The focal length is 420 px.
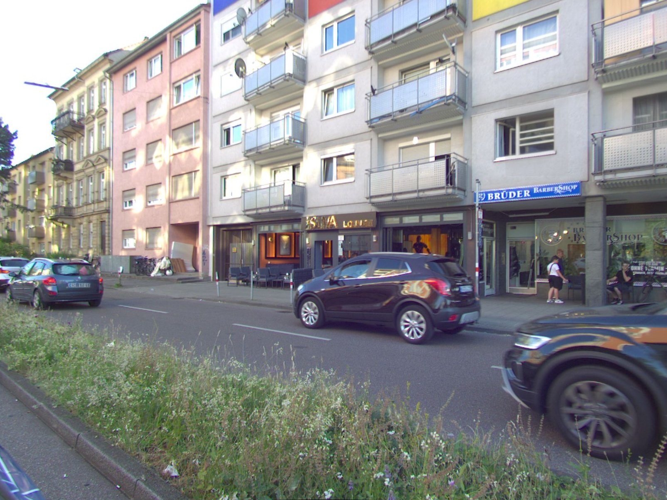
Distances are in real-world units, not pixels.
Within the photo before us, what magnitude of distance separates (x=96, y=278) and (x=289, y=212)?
28.7ft

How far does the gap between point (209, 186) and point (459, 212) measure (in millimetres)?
14836

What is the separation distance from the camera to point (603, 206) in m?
11.7

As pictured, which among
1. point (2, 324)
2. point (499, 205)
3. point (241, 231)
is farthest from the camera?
point (241, 231)

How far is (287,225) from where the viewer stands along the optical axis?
782 inches

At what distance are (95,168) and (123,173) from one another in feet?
15.8

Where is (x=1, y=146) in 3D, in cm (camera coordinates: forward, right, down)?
(3981, -3220, -976)

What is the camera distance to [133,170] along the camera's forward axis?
1179 inches

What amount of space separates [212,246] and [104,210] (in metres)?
14.3

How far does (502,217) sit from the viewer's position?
1573 cm

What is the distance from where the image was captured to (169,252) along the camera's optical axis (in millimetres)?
25940

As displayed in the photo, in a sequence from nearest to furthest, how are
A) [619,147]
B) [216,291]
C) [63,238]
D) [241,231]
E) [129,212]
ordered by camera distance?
[619,147] < [216,291] < [241,231] < [129,212] < [63,238]

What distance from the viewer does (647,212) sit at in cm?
1318

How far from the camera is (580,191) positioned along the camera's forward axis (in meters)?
11.8

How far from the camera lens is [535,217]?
1504 cm

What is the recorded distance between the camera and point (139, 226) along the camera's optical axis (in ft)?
96.0

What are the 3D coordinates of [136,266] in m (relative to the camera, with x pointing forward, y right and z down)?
(25.96, -12.37, 0.99)

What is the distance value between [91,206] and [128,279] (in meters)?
11.8

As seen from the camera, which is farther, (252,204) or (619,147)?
(252,204)

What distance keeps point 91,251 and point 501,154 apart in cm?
3277

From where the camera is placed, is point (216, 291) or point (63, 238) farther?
point (63, 238)

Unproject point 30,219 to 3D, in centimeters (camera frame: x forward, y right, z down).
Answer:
(4567, -3373, -332)

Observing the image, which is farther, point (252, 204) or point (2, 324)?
point (252, 204)
